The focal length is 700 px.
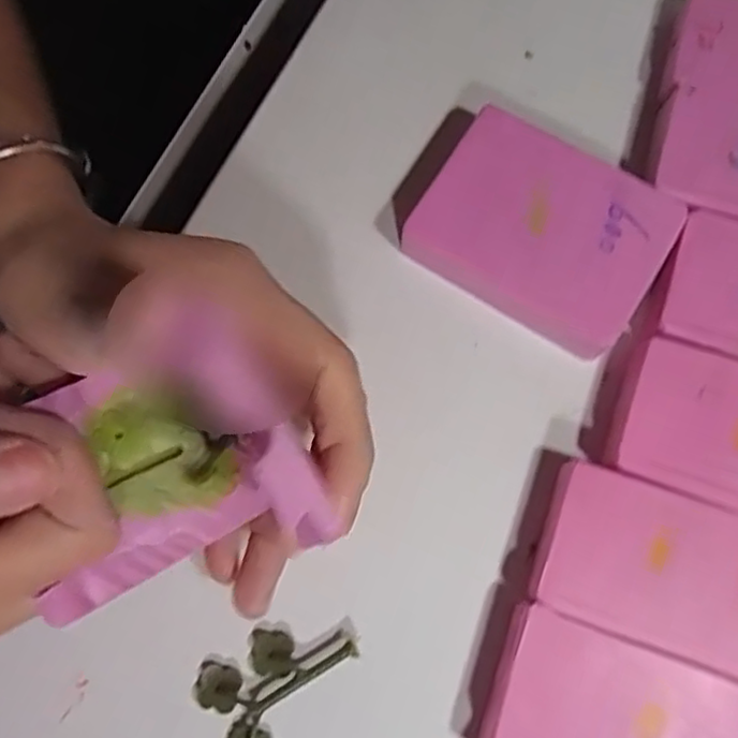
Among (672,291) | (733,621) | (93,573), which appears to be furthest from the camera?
(672,291)

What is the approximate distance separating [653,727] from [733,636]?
0.034m

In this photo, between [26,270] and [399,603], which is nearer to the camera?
[26,270]

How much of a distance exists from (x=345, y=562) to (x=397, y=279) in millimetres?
98

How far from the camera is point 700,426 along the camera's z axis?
0.222m

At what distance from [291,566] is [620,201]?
0.161 metres

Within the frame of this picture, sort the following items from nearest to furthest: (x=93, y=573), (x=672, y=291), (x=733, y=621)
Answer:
(x=93, y=573) < (x=733, y=621) < (x=672, y=291)

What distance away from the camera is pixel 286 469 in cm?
13.5

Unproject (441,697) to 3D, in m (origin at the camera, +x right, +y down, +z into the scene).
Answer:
(0.022, 0.101, 0.224)

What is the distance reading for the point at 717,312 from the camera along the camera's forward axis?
0.229 m

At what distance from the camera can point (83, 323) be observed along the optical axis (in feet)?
0.541

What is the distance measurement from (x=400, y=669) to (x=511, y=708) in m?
0.036

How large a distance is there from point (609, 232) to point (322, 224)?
98mm

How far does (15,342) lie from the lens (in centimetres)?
19.0

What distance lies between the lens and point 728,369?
225mm

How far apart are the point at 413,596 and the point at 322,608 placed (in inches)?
1.15

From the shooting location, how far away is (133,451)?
0.183 meters

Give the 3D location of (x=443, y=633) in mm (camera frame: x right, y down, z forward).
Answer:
(23, 82, 226)

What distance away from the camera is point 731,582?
0.212 meters

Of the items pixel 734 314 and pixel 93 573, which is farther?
pixel 734 314

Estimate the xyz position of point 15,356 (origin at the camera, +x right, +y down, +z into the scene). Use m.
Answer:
(-0.098, -0.004, 0.190)

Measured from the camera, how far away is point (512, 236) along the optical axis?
0.767ft
